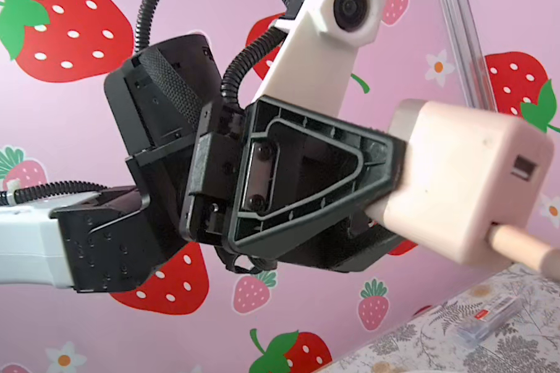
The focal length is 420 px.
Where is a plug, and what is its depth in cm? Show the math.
Position in the image: (477, 157)
Edges: (404, 158), (533, 207)
Size in pixels = sqrt((533 - 404)^2 + (207 - 158)^2) = 138 px
Actual size: about 3.9 cm
Depth = focal length * actual size / size in pixels = 420 * 3.9 / 138 = 11.9 cm
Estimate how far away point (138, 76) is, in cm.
25.8
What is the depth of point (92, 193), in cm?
28.9
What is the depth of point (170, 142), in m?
0.265
